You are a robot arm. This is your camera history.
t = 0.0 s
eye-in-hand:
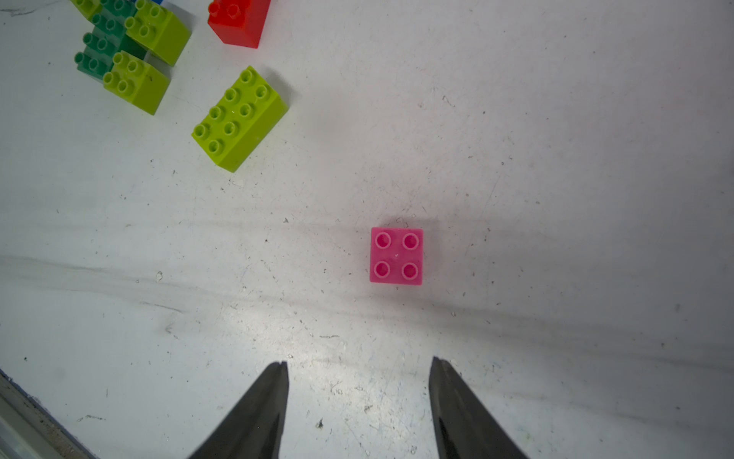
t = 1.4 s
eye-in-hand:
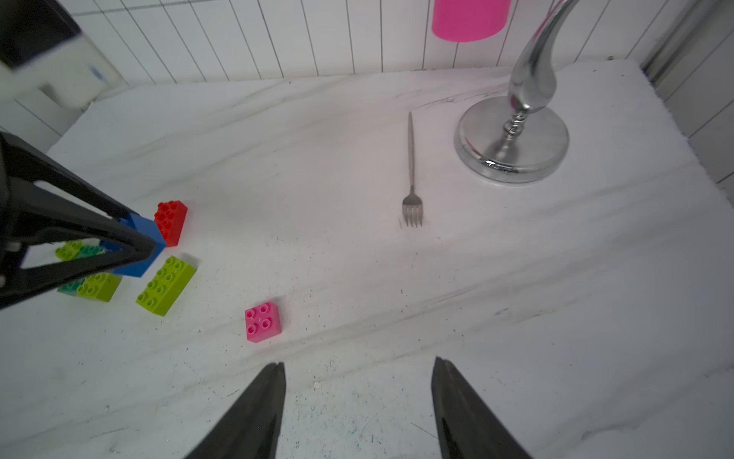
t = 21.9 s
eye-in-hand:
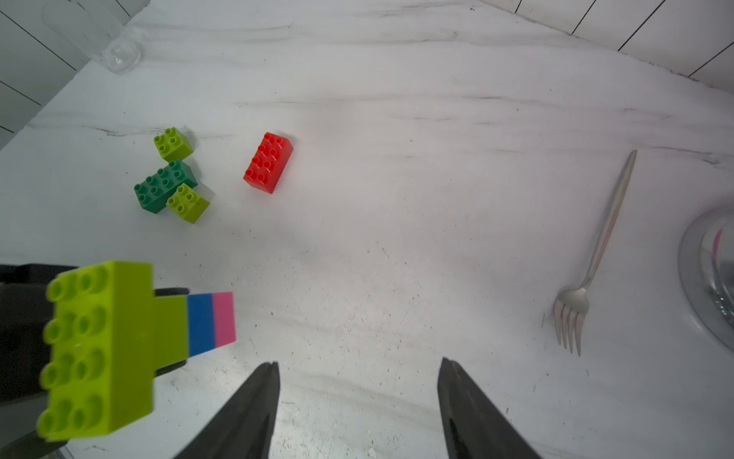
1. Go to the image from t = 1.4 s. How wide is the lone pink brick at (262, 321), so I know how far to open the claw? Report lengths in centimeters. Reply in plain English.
The lone pink brick at (262, 321): about 3.8 centimeters.
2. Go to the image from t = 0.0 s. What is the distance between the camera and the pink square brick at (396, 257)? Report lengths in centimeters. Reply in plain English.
That's 15.7 centimeters.
